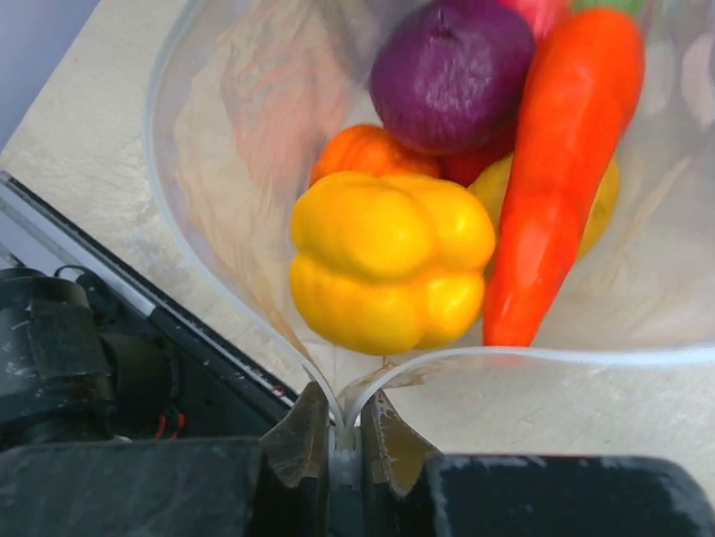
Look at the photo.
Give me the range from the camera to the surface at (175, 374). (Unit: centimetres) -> The camera is 32.3 cm from the surface at (175, 374).
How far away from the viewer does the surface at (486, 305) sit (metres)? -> About 0.180 m from the camera.
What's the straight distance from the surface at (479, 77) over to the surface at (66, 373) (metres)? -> Approximately 0.222 m.
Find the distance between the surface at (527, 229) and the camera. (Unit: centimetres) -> It's about 17.7 cm away.
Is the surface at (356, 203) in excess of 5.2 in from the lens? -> Yep
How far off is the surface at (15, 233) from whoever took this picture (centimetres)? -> I'd estimate 39.8 cm.
